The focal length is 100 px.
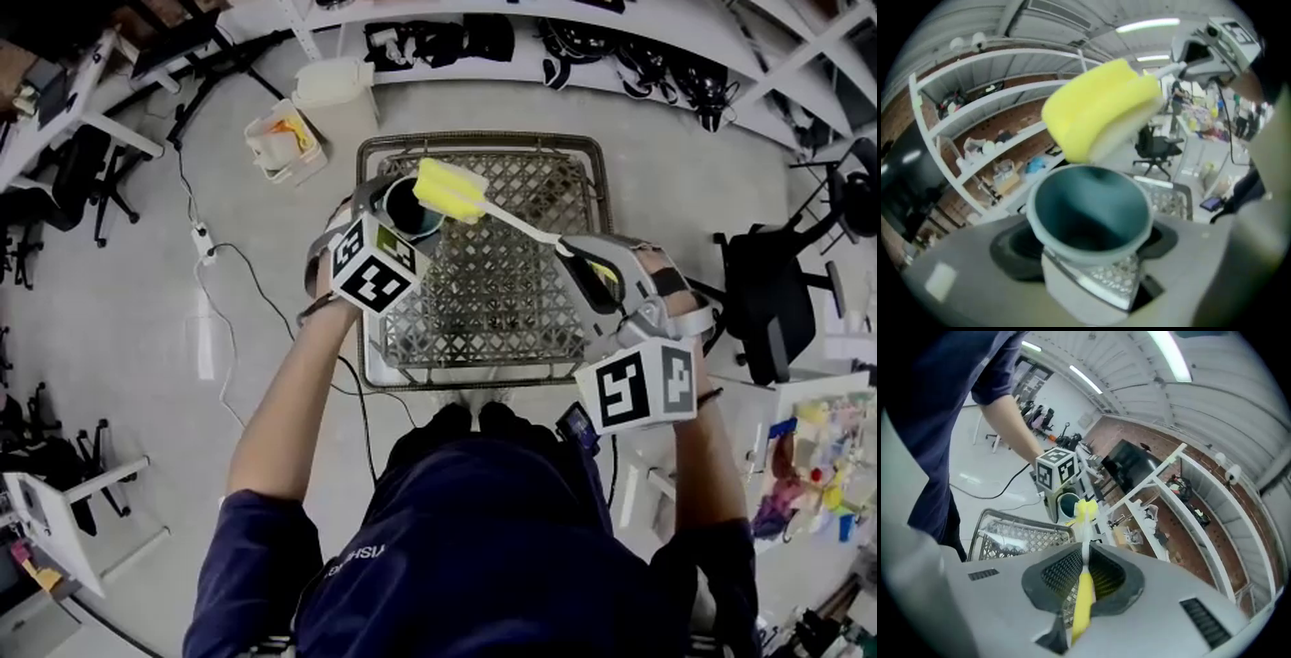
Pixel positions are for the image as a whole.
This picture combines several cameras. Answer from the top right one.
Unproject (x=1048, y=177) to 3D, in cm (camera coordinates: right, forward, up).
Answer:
(-2.8, 6.7, -1.0)

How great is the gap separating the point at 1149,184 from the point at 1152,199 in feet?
0.32

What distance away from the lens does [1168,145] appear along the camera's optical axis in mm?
868

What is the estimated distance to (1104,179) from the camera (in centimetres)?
9.0

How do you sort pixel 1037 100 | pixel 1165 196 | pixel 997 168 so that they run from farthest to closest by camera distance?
pixel 1037 100, pixel 997 168, pixel 1165 196

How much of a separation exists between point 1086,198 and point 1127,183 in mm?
45

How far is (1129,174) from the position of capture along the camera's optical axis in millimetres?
566

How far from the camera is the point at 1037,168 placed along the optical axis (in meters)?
0.95

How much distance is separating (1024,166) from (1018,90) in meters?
0.88

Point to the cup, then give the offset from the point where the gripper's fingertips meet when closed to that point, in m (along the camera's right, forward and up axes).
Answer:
[1089, 214], offset (-0.006, -0.010, -0.003)

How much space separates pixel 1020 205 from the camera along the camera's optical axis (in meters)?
1.10

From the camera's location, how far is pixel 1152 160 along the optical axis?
1.24m

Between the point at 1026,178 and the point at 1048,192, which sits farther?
the point at 1026,178

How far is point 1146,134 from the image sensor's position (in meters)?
0.92

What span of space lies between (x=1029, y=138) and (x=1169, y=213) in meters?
1.72

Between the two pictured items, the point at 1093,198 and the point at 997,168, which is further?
the point at 997,168

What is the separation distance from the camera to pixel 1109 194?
0.09m

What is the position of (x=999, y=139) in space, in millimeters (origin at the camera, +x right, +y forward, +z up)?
(-845, 721, 239)
